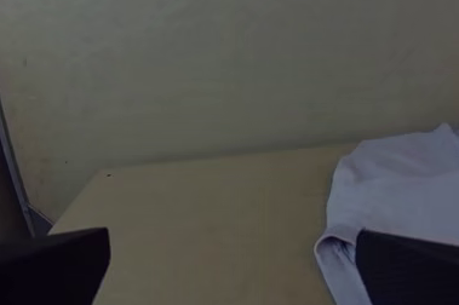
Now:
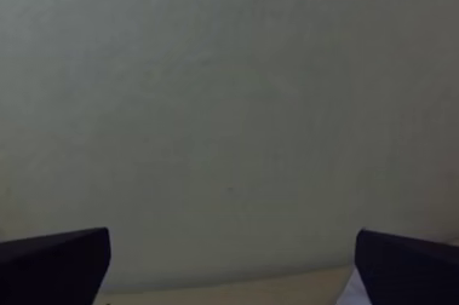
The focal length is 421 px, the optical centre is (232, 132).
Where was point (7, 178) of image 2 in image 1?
[25, 50]
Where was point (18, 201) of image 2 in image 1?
[33, 74]
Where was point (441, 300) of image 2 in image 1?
on the gripper
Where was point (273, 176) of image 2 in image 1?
[278, 44]
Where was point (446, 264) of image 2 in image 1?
on the gripper
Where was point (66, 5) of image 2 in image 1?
out of view
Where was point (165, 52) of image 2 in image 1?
out of view
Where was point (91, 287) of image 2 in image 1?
on the gripper
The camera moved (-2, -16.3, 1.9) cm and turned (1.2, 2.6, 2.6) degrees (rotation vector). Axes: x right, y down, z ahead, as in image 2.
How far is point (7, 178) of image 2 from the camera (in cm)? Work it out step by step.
Same point in image 1: (25, 50)
Lens distortion: too large to triangulate
Depth ≈ 54.0 cm
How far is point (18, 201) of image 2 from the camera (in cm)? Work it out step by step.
Same point in image 1: (33, 74)
Lens distortion: too large to triangulate
Depth ≈ 55.1 cm
